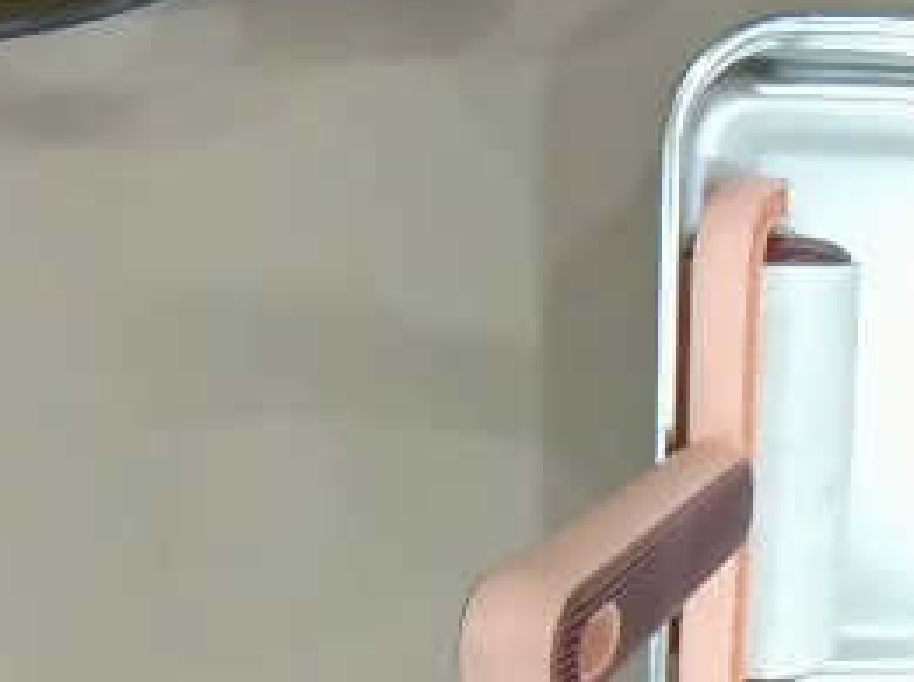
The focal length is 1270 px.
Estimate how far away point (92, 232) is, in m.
0.322
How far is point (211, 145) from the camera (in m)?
0.316
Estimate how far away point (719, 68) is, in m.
0.264
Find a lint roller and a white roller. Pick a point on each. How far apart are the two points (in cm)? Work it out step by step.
Lint roller: at (726, 536), depth ≈ 25.6 cm
White roller: at (810, 302), depth ≈ 27.8 cm
Offset in the image plane ≈ 5.6 cm
Depth offset = 27.8 − 25.6 = 2.2 cm
Distance = √(offset in the image plane² + depth offset²) = √(5.6² + 2.2²) = 6.0 cm
